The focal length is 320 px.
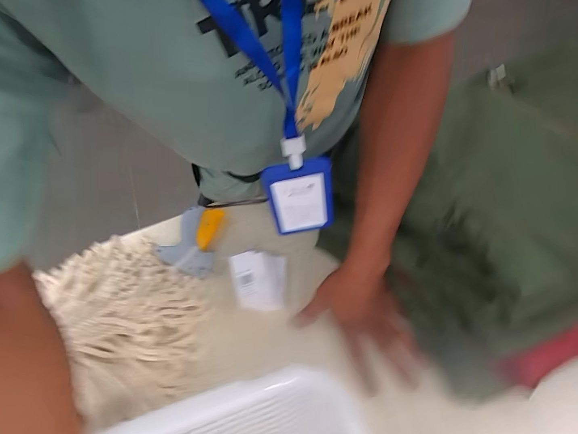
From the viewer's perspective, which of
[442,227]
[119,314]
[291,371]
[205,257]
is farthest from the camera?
[205,257]

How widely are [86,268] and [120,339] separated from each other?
5.24 inches

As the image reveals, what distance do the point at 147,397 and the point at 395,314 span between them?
1.077 ft

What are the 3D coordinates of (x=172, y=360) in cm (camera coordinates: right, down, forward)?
(-15.3, 18.8, 41.5)

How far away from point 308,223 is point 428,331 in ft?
0.617

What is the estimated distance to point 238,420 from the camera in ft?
1.005

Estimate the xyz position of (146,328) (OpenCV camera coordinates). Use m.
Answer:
(-0.190, 0.149, 0.422)

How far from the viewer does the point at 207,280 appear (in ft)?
1.558

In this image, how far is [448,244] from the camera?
34.4 centimetres

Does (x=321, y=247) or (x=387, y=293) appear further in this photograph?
(x=321, y=247)

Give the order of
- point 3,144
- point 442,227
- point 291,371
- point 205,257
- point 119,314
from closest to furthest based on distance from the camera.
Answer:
point 3,144, point 291,371, point 442,227, point 119,314, point 205,257

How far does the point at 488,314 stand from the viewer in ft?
1.045

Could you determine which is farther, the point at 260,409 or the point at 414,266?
the point at 414,266

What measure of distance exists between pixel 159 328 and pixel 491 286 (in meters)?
0.401

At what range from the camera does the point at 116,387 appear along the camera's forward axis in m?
0.377

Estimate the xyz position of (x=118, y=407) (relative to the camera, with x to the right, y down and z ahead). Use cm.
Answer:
(-19.8, 22.0, 36.6)

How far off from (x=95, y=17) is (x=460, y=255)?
36.5 centimetres

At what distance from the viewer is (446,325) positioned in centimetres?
35.2

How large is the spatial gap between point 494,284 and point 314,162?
211 millimetres

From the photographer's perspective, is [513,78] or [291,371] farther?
[513,78]

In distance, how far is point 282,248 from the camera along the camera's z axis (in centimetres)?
50.0

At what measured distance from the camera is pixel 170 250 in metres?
0.502

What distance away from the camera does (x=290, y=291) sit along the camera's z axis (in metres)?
0.469
